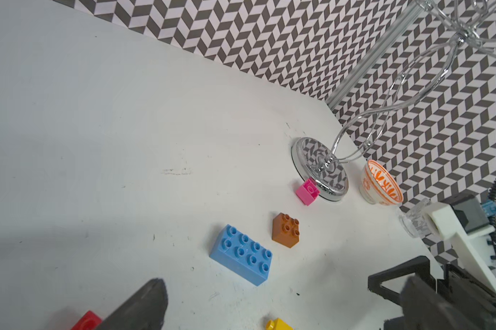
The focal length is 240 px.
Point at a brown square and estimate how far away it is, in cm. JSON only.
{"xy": [285, 229], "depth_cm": 32.3}
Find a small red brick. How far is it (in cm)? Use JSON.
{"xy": [80, 326], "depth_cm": 15.9}
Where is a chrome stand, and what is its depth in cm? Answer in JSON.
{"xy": [319, 168], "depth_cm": 48.6}
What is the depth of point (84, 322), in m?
0.160
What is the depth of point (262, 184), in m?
0.384
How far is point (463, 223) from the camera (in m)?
0.237
